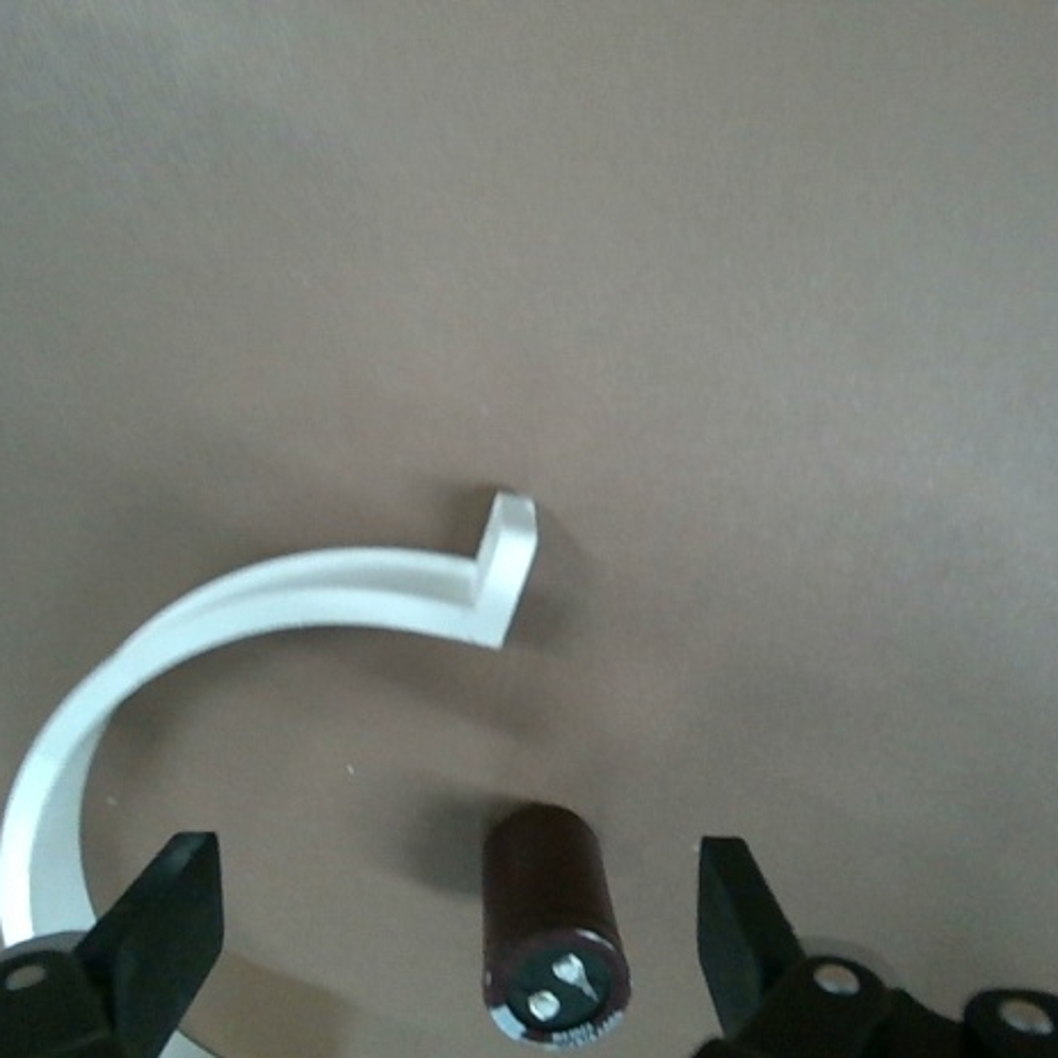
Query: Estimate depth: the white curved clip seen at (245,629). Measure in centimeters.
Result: 17.2 cm
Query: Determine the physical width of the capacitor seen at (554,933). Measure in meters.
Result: 0.028 m
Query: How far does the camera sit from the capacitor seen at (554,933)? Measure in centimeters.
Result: 17.6 cm
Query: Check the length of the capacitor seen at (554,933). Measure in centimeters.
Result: 5.1 cm
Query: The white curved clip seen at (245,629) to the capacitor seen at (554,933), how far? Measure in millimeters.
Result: 86 mm
